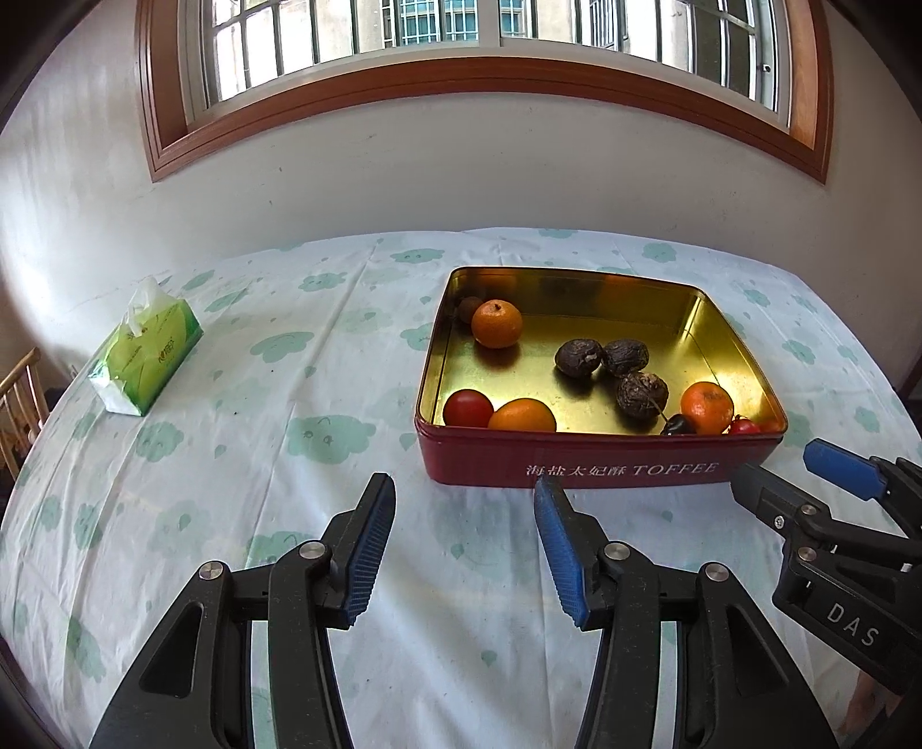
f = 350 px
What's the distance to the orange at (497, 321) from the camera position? The z-distance from the camera to the orange at (497, 321) is 26.9 centimetres.
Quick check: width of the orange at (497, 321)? Measured across, the orange at (497, 321) comes to 4.1 centimetres.
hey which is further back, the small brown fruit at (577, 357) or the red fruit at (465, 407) Between the small brown fruit at (577, 357) and the red fruit at (465, 407), the more distant from the lens is the small brown fruit.
